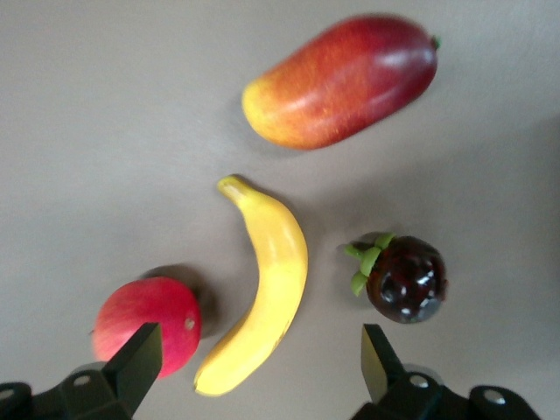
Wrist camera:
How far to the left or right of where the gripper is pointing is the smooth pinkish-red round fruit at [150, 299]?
3 inches left, approximately.
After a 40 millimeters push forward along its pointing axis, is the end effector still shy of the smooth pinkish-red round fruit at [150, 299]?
Yes.
